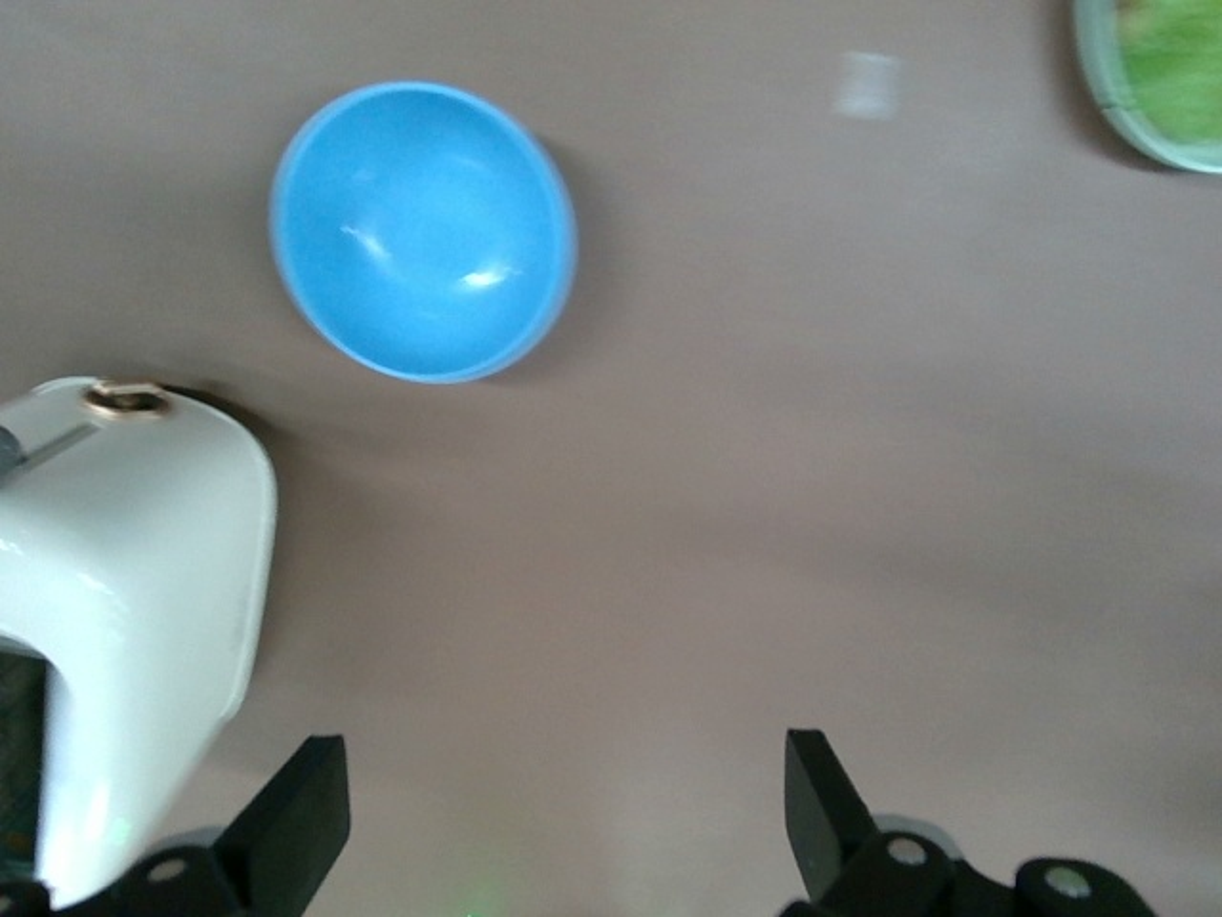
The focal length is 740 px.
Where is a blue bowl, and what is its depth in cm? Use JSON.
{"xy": [426, 230], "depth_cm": 38.7}
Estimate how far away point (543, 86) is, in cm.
37.5
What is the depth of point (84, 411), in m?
0.360
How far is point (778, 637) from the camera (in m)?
0.506
